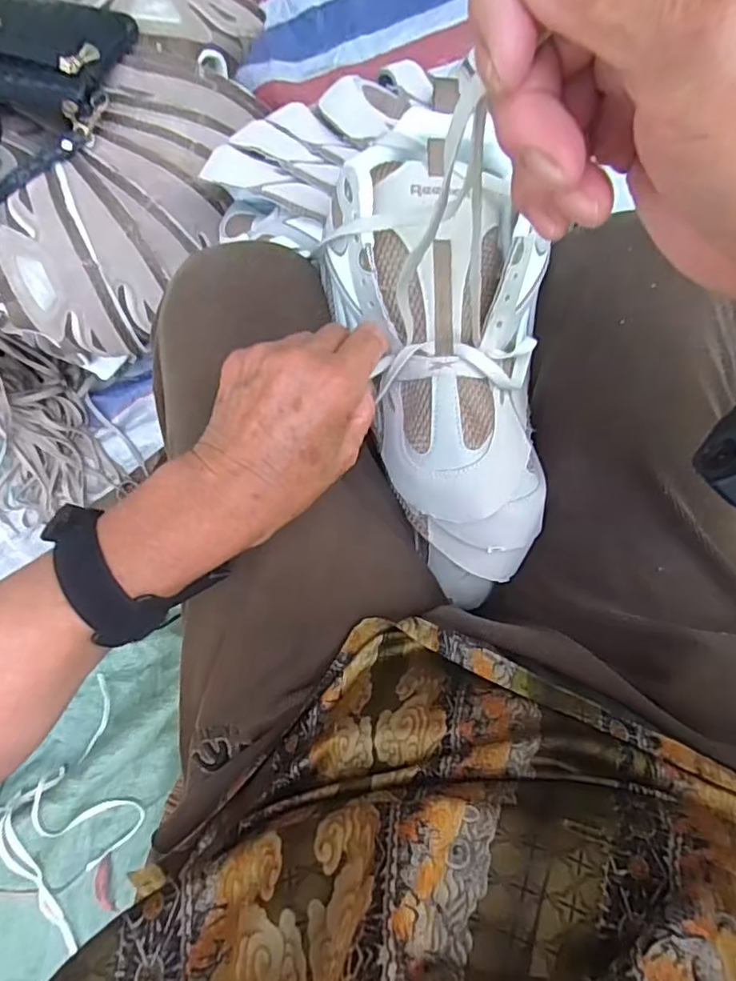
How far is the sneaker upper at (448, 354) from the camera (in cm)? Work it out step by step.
Opposite edges: (375, 146), (517, 573)
True size ≈ 27.0 cm
Size in the image = √((517 − 375)² + (573 − 146)²) = 450 px
Focal length ≈ 590 px
Depth = focal length × true size ÷ size in the image = 590 × 27.0 ÷ 450 = 35.4 cm
